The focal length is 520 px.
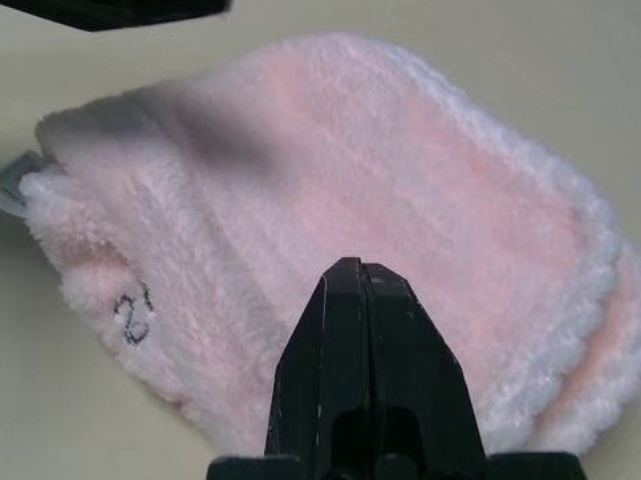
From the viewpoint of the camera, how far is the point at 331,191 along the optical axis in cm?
15.9

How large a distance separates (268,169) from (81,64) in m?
0.158

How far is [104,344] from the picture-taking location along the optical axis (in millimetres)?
147

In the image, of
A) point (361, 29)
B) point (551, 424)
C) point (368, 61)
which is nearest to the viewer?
point (551, 424)

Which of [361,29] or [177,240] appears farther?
[361,29]

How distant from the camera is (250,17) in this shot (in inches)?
12.49

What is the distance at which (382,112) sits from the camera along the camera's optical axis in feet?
0.557

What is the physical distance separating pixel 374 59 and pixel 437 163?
44 mm

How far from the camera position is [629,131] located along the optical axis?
26.9 centimetres

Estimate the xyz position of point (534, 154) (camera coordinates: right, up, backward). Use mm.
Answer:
(64, 26, -158)

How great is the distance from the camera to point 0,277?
0.162 meters

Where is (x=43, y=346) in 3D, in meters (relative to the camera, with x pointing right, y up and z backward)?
(-0.080, -0.031, -0.147)

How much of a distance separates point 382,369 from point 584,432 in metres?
0.067

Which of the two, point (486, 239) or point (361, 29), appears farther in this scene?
point (361, 29)

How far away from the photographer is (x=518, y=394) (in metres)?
0.120

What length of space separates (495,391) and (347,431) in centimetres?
5.8

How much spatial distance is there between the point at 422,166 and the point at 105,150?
9.6 centimetres

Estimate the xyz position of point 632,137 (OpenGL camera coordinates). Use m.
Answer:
(0.157, 0.052, -0.265)

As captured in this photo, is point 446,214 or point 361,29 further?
point 361,29

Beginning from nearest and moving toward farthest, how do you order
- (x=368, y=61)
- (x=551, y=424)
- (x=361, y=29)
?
(x=551, y=424)
(x=368, y=61)
(x=361, y=29)

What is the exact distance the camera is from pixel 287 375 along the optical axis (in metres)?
0.088

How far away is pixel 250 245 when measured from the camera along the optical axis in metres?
0.144

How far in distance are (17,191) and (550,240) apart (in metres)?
0.155
